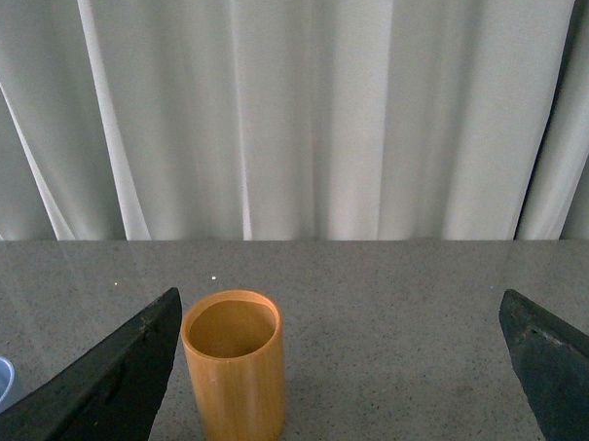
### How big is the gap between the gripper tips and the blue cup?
12.4 in

